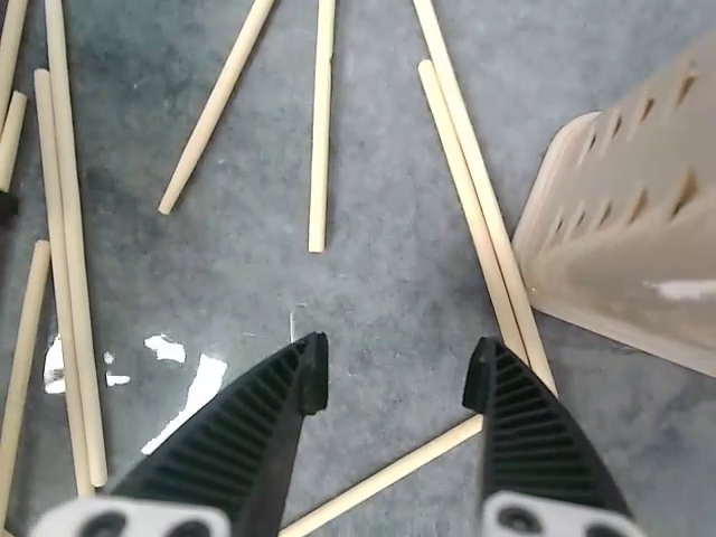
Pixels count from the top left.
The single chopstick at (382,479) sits 17.7 centimeters from the camera.
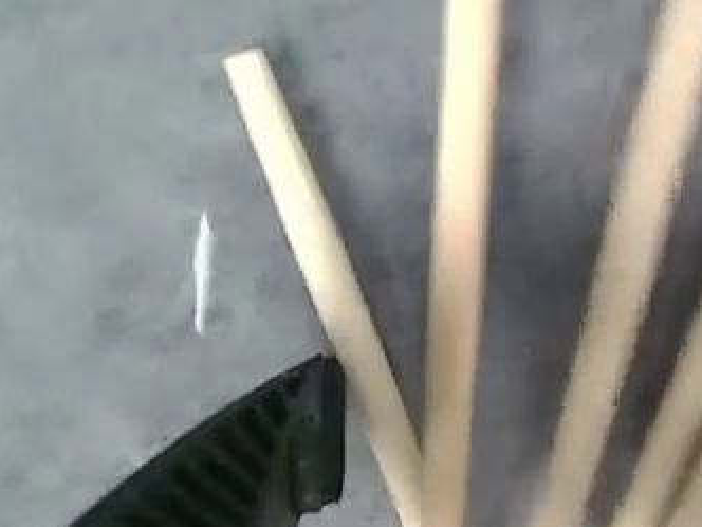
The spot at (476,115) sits 11.0 centimeters from the camera.
